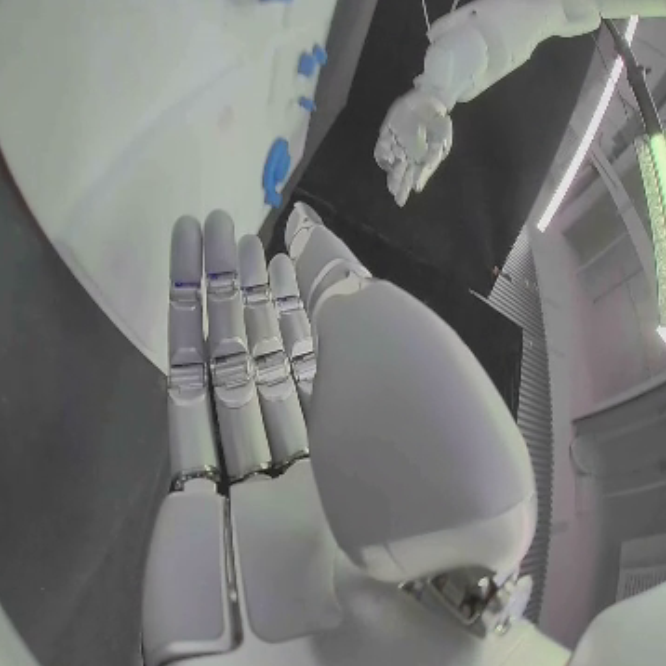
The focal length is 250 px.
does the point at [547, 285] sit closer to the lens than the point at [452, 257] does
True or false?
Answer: false
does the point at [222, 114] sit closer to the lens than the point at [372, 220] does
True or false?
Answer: true
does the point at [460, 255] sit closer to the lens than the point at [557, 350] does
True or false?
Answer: true
